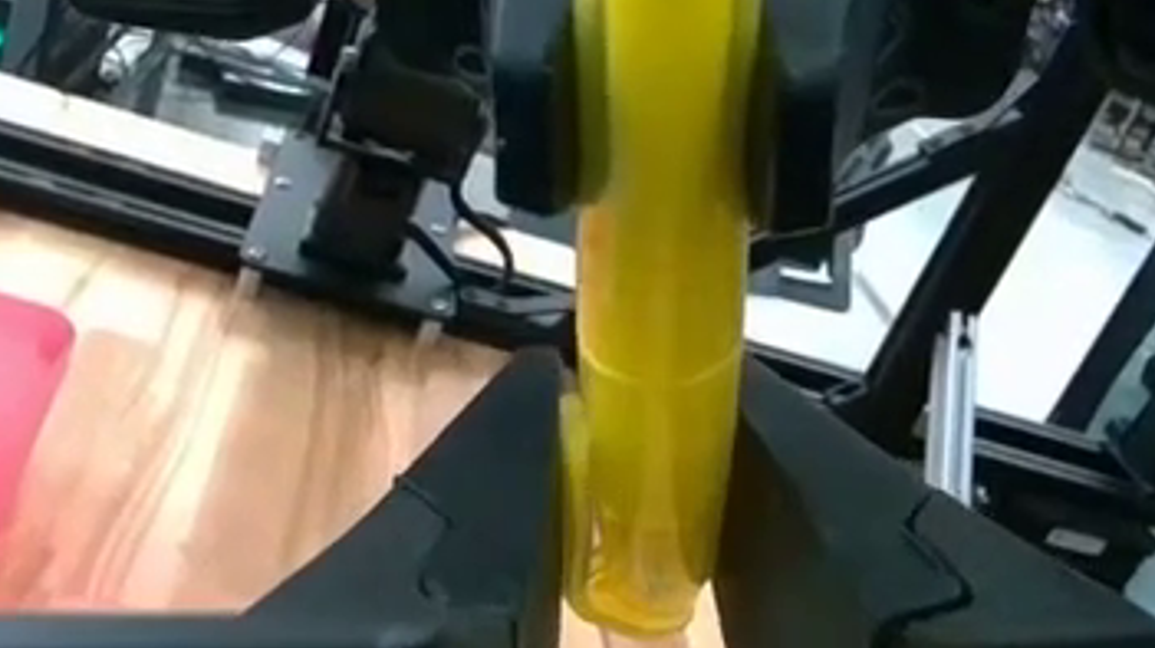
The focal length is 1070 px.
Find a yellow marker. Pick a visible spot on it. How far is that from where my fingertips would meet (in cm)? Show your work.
Where the fingertips would meet: at (647, 410), depth ≈ 11.0 cm
Yellow marker: at (663, 116), depth ≈ 6.9 cm
Ahead = object depth - fingertip depth = 6.9 - 11.0 = -4.1 cm
Right of the fingertips ≈ -0.3 cm
Down from the fingertips ≈ -2.6 cm
Distance = √(ahead² + right² + down²) = √((-4.1)² + (-0.3)² + (-2.6)²) = 4.9 cm
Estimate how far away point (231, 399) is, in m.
0.514
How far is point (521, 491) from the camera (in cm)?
7.4
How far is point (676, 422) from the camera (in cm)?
8.1
